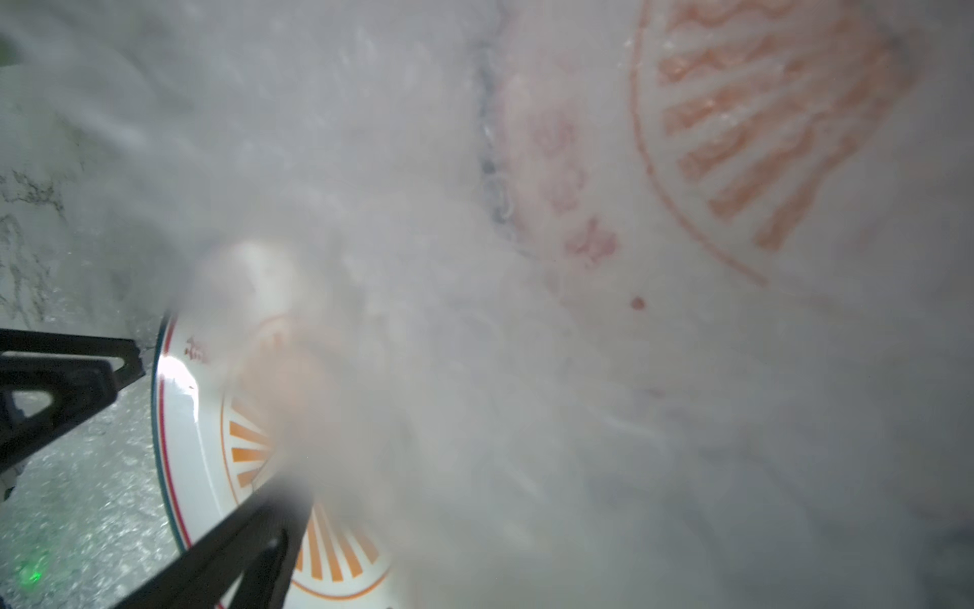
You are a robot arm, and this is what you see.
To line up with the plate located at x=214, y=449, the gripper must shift left.
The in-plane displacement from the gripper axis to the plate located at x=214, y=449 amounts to 127 mm to the left and 47 mm down.
